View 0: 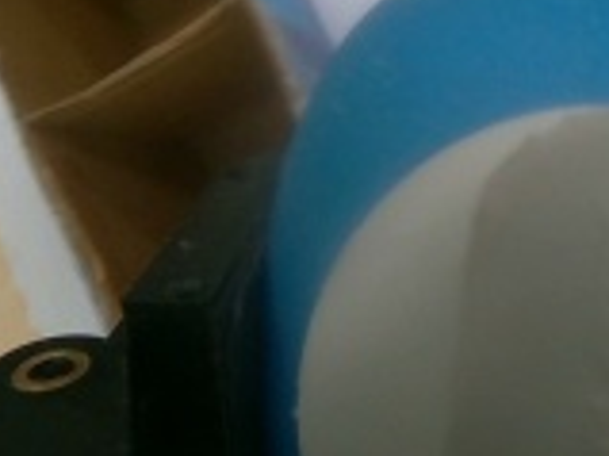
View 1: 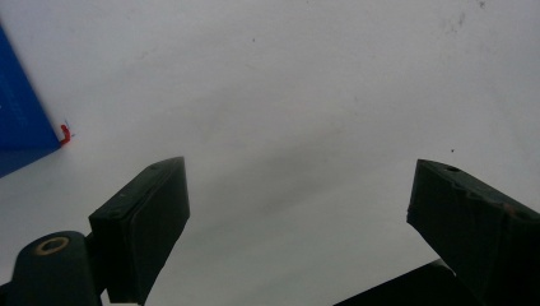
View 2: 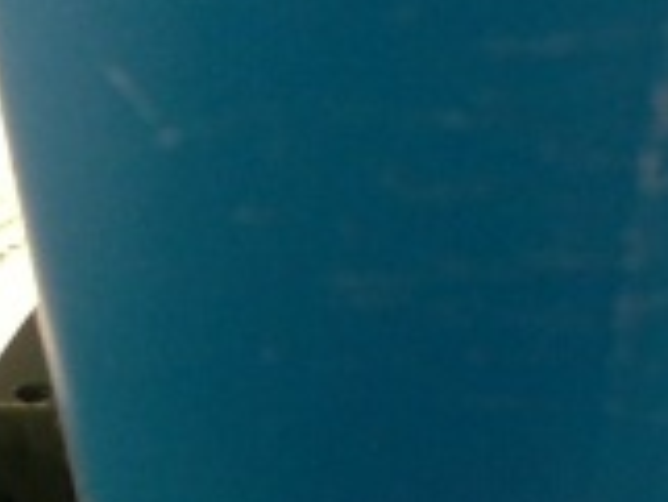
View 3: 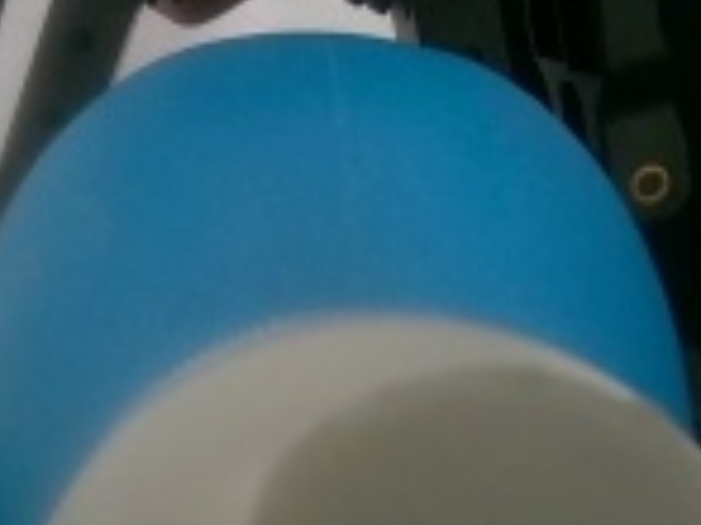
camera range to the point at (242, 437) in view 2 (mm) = 49
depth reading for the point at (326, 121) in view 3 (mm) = 75
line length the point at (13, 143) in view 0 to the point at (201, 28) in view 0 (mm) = 248
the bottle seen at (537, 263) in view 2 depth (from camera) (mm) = 42
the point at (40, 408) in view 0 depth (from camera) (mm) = 69
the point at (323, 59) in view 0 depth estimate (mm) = 394
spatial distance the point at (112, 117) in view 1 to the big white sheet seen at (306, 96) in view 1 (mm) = 104
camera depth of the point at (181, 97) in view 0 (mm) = 370
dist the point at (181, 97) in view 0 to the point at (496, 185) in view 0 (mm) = 326
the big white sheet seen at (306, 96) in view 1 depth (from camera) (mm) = 149
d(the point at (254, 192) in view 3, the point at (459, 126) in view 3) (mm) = 17
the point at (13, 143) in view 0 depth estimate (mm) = 516
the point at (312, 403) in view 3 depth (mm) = 58
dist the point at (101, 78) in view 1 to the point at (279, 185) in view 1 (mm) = 111
